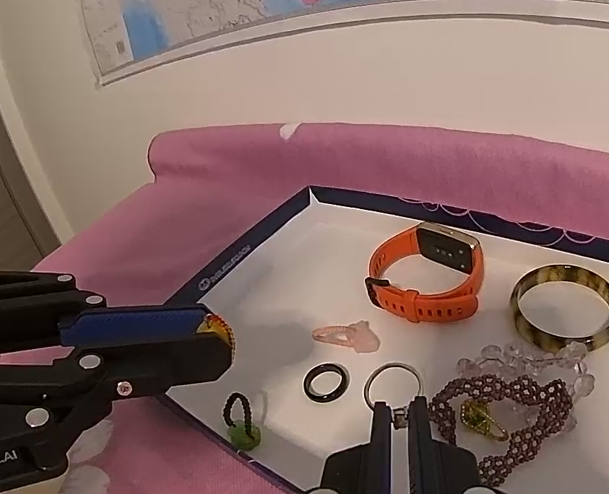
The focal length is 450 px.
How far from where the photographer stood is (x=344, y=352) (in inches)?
8.94

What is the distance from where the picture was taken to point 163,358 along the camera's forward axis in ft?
0.451

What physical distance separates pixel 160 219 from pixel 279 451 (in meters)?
0.327

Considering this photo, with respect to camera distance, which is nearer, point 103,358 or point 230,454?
point 103,358

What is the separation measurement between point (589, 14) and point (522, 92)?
3.17 inches

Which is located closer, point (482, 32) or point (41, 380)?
point (41, 380)

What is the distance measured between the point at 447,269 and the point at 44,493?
0.285 meters

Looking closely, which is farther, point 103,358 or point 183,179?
point 183,179

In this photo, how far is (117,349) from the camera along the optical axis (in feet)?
0.427

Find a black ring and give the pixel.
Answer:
(326, 384)

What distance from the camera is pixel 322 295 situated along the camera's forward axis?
0.270 m

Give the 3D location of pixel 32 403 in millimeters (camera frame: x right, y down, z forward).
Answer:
(-80, 40, 103)

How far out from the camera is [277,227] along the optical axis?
31.8cm

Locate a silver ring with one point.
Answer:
[391, 382]

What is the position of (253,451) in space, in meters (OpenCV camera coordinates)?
(-0.027, 0.095, 0.193)

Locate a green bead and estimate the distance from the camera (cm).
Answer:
(243,420), 20.9 cm

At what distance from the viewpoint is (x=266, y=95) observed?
0.452 meters

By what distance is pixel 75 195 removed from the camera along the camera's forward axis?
1.112 m

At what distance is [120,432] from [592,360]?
25.9cm

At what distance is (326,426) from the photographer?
193 mm
